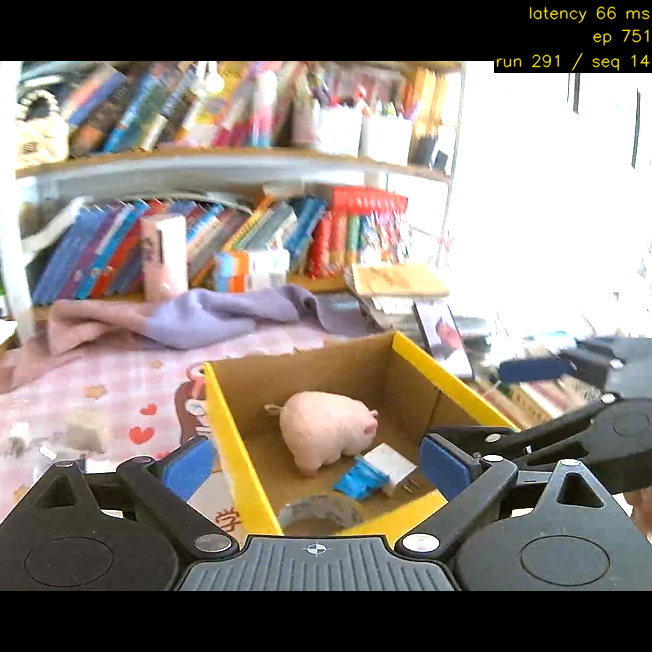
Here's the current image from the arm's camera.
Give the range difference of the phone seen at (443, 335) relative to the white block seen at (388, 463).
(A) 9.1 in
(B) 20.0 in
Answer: A
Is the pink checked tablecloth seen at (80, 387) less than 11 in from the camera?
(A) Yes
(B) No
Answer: B
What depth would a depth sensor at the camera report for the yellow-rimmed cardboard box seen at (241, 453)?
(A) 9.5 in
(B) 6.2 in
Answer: A
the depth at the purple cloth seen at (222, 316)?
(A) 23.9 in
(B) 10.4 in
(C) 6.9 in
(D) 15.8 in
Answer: A
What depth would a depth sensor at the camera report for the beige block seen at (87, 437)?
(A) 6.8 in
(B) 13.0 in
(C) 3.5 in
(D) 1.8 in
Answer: B
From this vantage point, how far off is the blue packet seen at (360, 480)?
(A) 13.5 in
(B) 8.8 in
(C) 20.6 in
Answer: A
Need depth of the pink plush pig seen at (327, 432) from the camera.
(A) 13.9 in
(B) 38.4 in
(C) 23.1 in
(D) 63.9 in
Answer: A
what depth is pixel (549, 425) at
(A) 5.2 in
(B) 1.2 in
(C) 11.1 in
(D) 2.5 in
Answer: A
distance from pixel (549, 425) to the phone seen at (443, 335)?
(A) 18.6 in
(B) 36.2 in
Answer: A
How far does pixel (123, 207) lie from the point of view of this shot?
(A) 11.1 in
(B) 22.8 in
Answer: B
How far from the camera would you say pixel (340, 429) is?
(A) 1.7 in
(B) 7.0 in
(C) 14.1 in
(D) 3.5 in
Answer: C
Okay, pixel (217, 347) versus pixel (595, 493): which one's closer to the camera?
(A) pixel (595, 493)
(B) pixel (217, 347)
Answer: A
